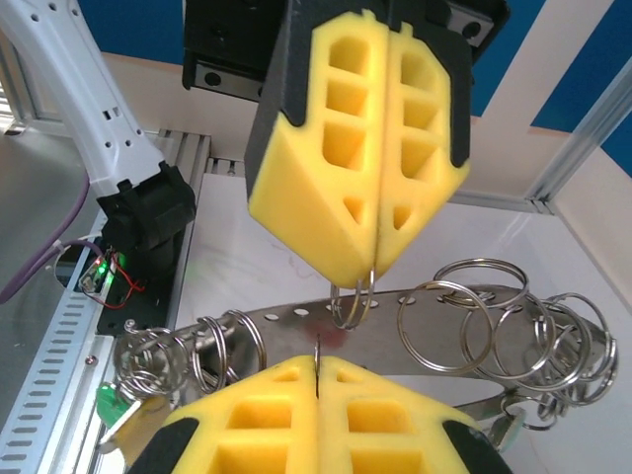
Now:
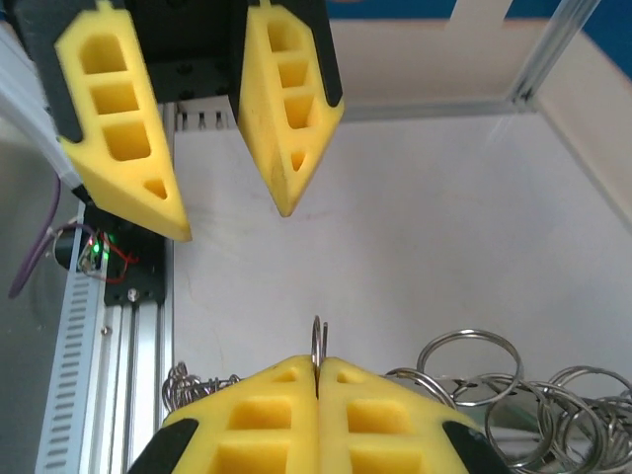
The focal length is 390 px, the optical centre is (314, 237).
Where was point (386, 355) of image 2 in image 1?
hidden
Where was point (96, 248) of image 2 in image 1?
[101, 270]
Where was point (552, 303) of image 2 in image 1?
[578, 410]
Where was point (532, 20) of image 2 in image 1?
[555, 131]
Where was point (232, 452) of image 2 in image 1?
on the gripper
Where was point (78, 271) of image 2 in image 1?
[76, 289]
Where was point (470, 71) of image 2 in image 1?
[493, 168]
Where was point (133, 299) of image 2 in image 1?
[129, 330]
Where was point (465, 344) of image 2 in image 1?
hidden
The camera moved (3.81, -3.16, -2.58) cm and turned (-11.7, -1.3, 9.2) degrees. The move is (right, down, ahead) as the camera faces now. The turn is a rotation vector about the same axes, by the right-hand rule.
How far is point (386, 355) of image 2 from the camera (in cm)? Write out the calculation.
In image 1: hidden, so can't triangulate
Estimated depth: about 47.2 cm
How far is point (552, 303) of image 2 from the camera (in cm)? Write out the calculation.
In image 1: (578, 410)
Lens distortion: small
Without the rotation = (578, 410) rotated by (11.7, 1.3, -9.2) degrees = (593, 282)
Shift in x = 593 - 552 = 41 px
Pixels from centre = 593 - 314 = 279 px
Depth = (focal length * move right - pixels from centre * move ahead) / shift = (390 * 3.81 - 279 * (-2.58)) / 41 = (1485.9 - (-719.82)) / 41 = 2205.72 / 41 = 53.8 cm
